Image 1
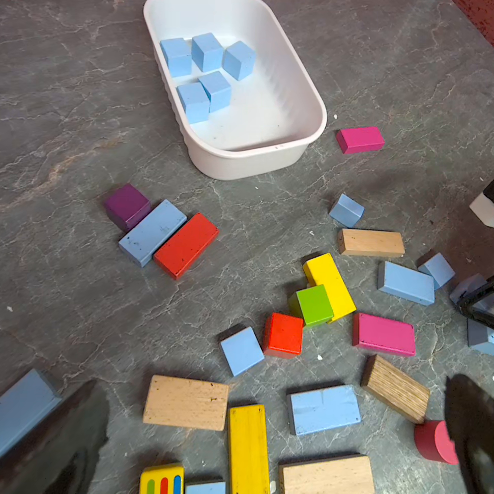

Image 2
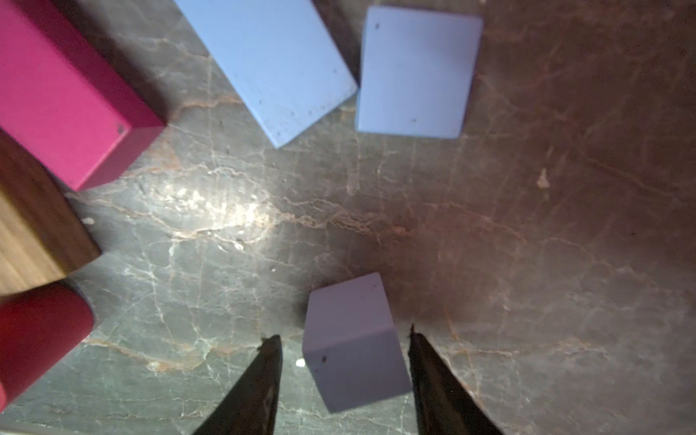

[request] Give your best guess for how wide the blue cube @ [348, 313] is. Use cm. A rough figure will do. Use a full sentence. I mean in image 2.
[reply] The span of the blue cube @ [348, 313] from edge to edge is 3 cm.
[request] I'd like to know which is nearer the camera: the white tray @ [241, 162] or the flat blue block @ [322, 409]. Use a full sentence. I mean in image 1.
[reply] When the white tray @ [241, 162] and the flat blue block @ [322, 409] are compared by distance to the camera, the closer is the flat blue block.
